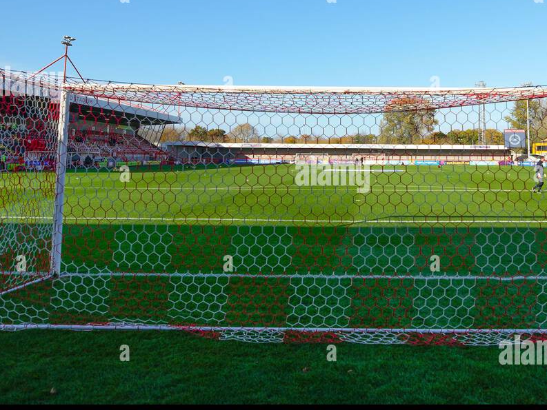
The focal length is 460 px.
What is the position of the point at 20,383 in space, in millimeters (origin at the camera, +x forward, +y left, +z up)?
(2850, 1423, -1018)

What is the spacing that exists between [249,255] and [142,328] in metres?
2.82

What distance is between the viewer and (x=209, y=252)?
667 cm

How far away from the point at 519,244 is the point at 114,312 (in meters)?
5.53

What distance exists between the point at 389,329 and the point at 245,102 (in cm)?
252

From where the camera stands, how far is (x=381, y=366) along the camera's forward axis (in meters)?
2.87

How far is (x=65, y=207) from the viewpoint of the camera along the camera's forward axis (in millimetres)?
12260

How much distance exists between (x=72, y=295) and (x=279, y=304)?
196 centimetres

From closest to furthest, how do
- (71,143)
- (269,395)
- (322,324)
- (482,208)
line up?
(269,395)
(322,324)
(71,143)
(482,208)

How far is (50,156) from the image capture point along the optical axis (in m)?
5.17

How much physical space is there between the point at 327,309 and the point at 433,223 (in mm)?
5532

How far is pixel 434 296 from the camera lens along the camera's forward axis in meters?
4.30

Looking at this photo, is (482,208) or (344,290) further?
(482,208)

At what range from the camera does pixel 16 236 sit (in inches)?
215

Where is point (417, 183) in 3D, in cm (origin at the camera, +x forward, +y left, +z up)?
(2027, -649, 96)

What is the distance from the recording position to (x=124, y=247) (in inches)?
276

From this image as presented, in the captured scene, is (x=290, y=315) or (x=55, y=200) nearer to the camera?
(x=290, y=315)

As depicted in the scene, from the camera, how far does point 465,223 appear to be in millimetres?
8542

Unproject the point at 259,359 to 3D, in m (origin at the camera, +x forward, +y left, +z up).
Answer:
(3.05, 0.09, -1.00)

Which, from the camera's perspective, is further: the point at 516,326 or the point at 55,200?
the point at 55,200

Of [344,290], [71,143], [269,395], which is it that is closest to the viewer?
[269,395]

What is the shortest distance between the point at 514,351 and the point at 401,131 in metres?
2.49
